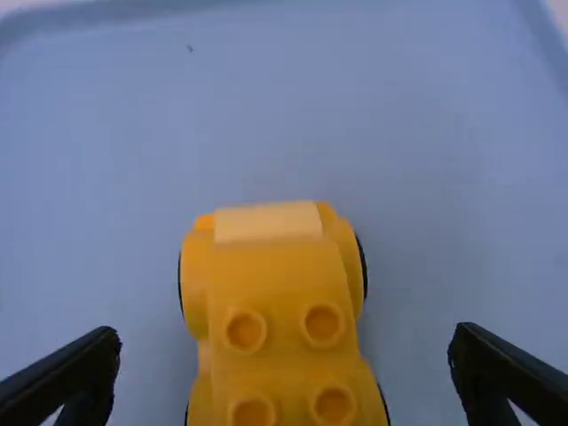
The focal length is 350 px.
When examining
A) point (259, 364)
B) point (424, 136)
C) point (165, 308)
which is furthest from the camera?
point (424, 136)

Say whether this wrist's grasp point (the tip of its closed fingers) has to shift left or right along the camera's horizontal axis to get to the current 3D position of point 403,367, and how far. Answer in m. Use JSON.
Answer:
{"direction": "right", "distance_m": 0.044}

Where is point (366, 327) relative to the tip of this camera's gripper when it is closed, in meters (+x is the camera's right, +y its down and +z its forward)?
(0.031, 0.008, 0.040)

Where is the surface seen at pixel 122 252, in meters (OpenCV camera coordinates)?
(-0.066, 0.014, 0.139)

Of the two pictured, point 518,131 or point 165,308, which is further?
point 518,131

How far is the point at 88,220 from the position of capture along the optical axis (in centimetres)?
14.3

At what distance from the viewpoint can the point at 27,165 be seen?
149 millimetres

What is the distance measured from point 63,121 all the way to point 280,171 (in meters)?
0.101

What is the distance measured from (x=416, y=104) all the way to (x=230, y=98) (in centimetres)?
8.9

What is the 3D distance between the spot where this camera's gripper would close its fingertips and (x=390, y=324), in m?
0.058

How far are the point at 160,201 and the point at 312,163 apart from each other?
0.223ft

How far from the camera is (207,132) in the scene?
0.157 meters

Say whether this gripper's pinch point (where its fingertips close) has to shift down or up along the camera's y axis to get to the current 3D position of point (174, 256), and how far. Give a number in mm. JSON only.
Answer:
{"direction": "up", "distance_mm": 19}

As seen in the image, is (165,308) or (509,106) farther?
(509,106)

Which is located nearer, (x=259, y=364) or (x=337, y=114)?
(x=259, y=364)

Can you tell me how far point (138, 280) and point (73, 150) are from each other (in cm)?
6.6

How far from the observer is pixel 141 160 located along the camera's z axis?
15.2 centimetres

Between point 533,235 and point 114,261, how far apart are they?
0.177m

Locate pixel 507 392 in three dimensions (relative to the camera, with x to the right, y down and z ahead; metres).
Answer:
(0.046, 0.037, 0.072)

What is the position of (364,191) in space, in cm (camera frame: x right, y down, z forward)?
(3.4, -1.1, 15.2)

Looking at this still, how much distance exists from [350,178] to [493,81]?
9.4 cm

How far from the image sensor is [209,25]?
0.174 meters

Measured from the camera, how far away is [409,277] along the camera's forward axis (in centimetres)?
14.2

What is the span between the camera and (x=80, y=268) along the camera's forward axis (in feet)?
0.449

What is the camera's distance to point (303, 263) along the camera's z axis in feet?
0.278

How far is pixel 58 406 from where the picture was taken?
70 mm

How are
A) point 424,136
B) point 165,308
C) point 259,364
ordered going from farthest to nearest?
point 424,136 > point 165,308 > point 259,364
